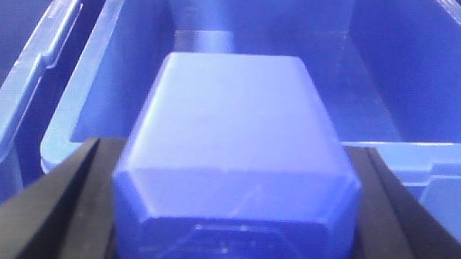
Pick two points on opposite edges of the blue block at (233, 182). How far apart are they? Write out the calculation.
Actual size ≈ 4.0 cm
Endpoints: (114, 182), (359, 182)
Size in pixels = 359 − 114 = 245 px
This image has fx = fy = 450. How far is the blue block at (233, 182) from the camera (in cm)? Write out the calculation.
Distance = focal length × actual size / size in pixels = 450 × 4.0 / 245 = 7.3 cm
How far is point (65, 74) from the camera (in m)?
0.426
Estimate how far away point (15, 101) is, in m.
0.323
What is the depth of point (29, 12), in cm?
59.4
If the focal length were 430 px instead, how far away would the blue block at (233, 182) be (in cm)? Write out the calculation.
Distance = focal length × actual size / size in pixels = 430 × 4.0 / 245 = 7.0 cm
